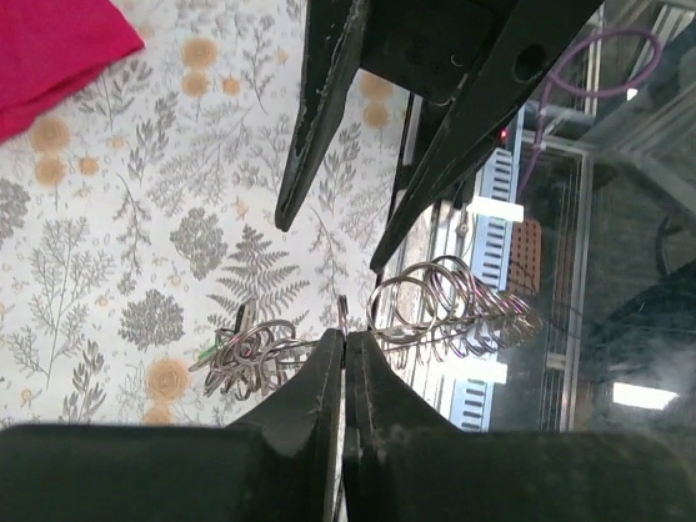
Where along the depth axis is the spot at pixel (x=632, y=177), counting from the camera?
~556 mm
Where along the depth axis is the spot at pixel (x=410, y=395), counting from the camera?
~90 mm
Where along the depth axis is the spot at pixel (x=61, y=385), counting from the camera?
~452 mm
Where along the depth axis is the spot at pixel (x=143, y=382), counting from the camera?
~458 mm
